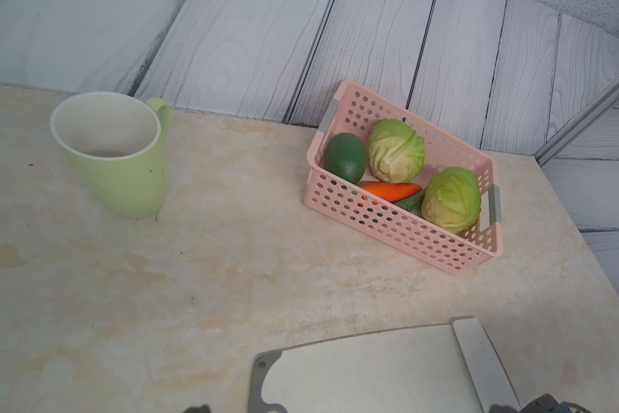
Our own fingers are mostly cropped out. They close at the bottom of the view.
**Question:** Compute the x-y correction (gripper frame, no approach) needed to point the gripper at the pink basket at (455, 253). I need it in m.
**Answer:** right by 0.163; down by 0.110

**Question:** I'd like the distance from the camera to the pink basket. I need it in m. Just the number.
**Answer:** 0.414

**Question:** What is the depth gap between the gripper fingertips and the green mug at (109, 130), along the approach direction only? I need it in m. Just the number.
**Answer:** 0.246

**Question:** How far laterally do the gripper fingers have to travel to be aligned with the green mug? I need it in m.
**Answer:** left by 0.228

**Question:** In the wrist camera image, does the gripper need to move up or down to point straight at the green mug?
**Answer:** up

